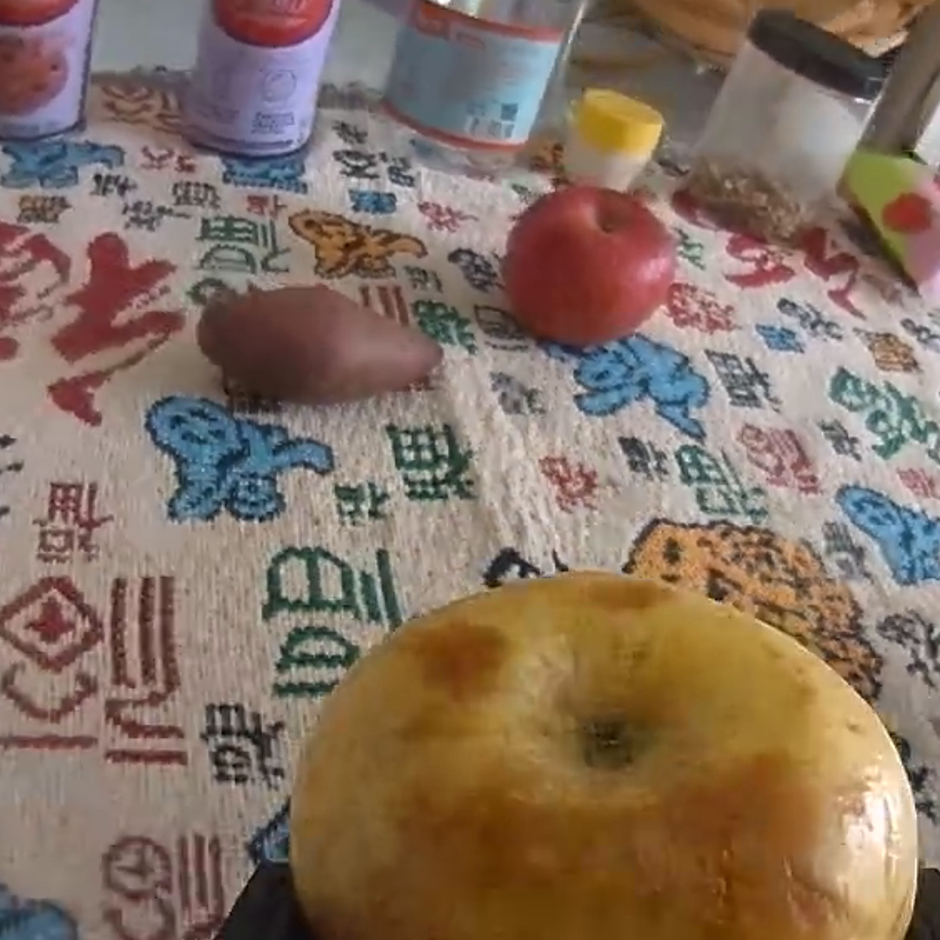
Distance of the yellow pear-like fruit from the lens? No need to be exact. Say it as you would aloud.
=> eight centimetres
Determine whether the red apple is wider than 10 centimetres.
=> no
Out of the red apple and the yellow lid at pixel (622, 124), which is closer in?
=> the red apple
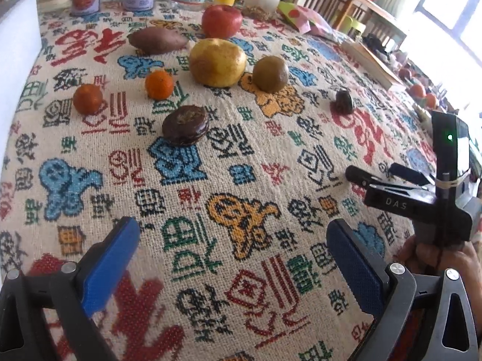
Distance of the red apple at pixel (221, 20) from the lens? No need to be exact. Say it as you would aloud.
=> thirty-one centimetres
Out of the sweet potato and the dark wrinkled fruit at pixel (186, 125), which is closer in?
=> the dark wrinkled fruit
